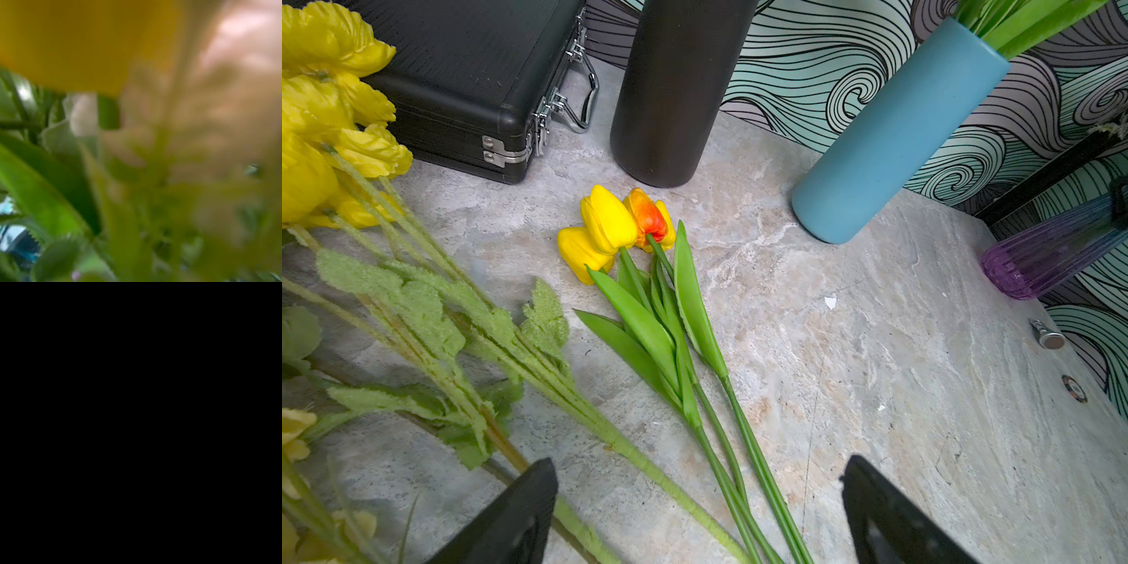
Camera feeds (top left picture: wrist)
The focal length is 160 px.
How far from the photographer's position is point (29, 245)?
79 mm

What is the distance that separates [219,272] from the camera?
0.077 meters

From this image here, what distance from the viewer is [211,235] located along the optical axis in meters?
0.077

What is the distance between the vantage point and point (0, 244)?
106mm

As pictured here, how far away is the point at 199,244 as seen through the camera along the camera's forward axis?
78mm

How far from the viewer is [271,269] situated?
8.6cm

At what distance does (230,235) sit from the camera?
0.078 metres

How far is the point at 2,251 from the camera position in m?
0.061
